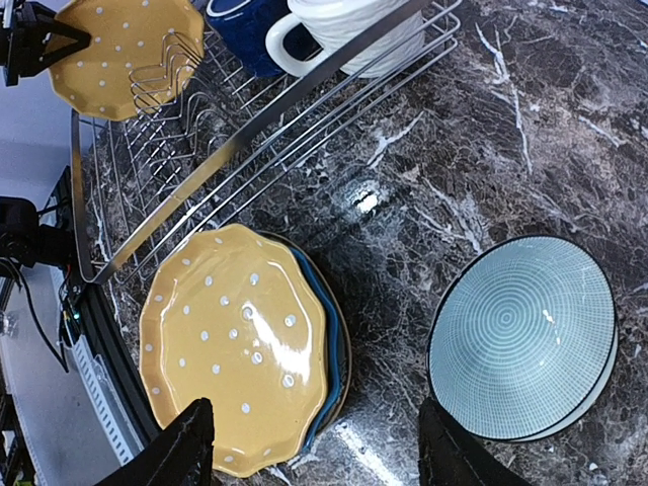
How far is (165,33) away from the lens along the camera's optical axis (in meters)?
0.331

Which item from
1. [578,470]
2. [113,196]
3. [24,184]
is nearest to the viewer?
[578,470]

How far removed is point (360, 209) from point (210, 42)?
1.220 ft

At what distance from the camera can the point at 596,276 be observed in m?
0.139

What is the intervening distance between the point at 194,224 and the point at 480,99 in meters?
0.310

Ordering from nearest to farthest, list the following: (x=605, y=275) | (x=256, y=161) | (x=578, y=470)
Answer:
1. (x=605, y=275)
2. (x=578, y=470)
3. (x=256, y=161)

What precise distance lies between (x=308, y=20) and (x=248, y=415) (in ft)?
0.970

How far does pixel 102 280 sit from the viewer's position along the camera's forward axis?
25.0cm

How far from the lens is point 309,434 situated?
0.677 feet

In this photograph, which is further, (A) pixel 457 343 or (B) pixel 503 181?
(B) pixel 503 181

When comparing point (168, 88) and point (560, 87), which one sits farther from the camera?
point (168, 88)

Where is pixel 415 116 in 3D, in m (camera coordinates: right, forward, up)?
(0.089, 0.282, 0.111)

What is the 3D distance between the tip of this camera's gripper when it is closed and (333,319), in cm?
13.3

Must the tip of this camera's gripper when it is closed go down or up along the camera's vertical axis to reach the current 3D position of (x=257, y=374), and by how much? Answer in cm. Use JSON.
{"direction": "down", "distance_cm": 4.2}

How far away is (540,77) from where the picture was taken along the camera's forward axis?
0.781 feet

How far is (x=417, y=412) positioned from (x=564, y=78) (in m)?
0.307

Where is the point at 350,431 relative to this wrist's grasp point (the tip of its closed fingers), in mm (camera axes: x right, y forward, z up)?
(28, 153, -97)

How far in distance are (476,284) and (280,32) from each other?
0.765 feet

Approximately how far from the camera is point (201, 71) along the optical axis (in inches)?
17.01

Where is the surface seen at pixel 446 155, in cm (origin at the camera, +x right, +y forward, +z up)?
(10.7, 26.4, 7.2)

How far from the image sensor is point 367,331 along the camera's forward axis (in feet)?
0.856

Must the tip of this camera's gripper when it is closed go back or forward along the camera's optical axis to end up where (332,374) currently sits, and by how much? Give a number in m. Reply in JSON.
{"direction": "forward", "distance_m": 0.121}

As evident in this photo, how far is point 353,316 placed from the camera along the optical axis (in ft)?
0.882

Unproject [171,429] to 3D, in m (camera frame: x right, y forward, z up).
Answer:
(-0.035, 0.072, -0.046)

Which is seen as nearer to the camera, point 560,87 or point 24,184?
point 560,87

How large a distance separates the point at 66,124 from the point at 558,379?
0.782 meters

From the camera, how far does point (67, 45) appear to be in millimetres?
274
